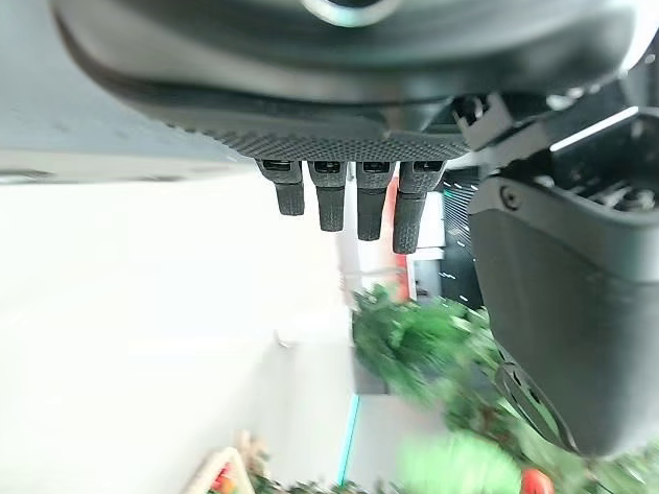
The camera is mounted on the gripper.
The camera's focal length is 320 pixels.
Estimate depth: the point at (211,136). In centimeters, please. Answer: about 6.9 centimeters
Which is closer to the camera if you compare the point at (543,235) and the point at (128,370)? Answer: the point at (543,235)
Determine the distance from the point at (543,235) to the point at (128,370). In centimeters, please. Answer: about 114.9 centimeters
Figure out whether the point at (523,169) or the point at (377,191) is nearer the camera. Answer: the point at (523,169)
